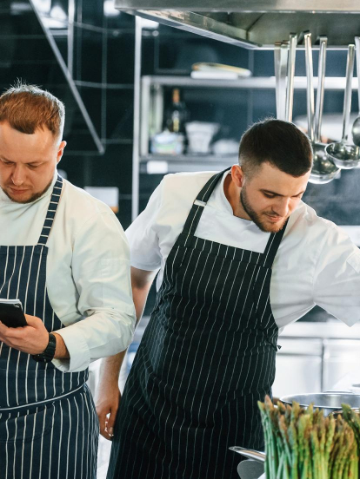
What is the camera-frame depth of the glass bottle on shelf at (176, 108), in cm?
694.1
